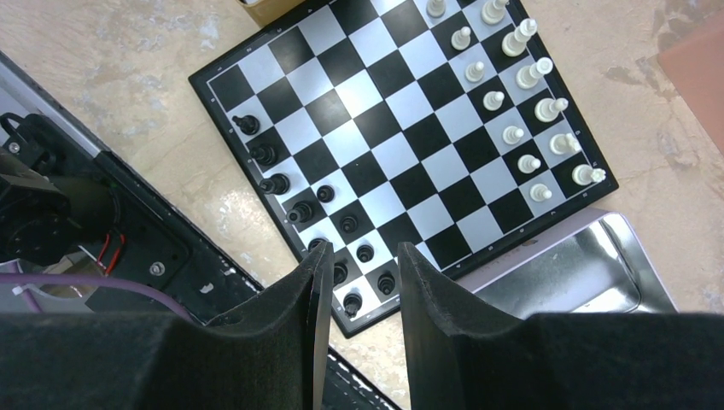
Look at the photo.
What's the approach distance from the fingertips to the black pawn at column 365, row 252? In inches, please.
3.8 inches.

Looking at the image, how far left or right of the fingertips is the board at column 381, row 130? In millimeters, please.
Right by 12 millimeters.

